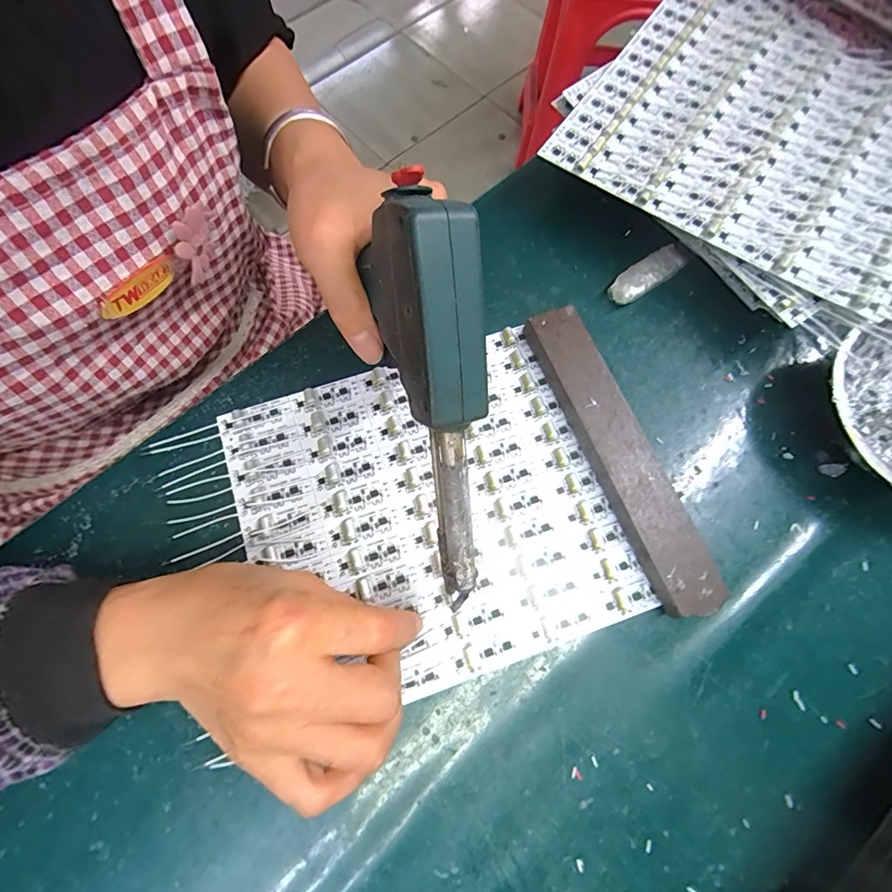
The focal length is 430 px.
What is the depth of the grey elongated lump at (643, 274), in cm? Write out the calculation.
Endpoints: (609, 299), (687, 250)
Physical size ≈ 6.6 cm
Apparent size = sqrt((687 - 609)^2 + (299 - 250)^2) = 92 px
Distance = focal length * physical size / apparent size = 430 * 6.6 / 92 = 30.8 cm
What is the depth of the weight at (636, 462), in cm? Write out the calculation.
Endpoints: (545, 312), (705, 616)
Physical size ≈ 21.3 cm
Apparent size = sqrt((705 - 545)^2 + (616 - 312)^2) = 344 px
Distance = focal length * physical size / apparent size = 430 * 21.3 / 344 = 26.6 cm
